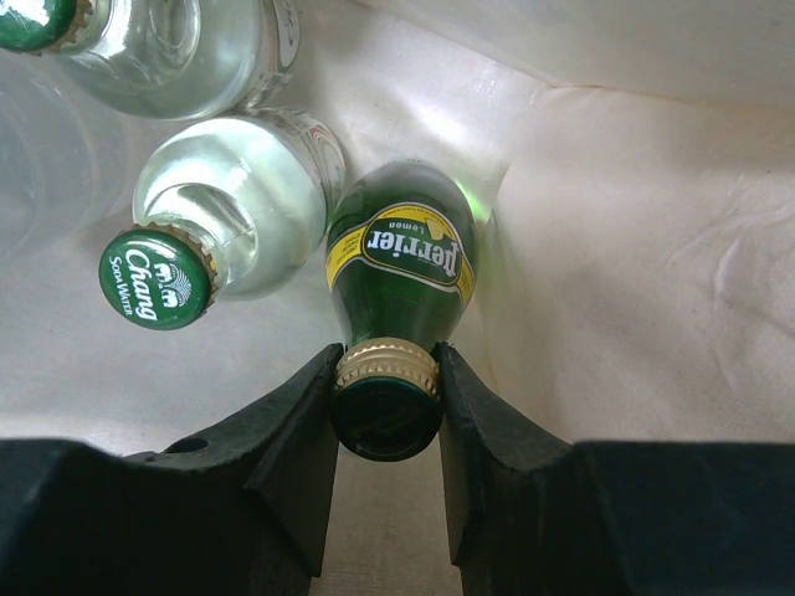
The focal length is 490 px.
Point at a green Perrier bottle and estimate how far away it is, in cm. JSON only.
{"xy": [401, 260], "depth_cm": 16.0}
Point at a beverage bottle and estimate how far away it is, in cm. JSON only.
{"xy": [239, 193], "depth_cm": 15.0}
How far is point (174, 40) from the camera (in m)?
0.134
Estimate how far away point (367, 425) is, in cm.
11.8
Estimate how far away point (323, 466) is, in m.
0.119
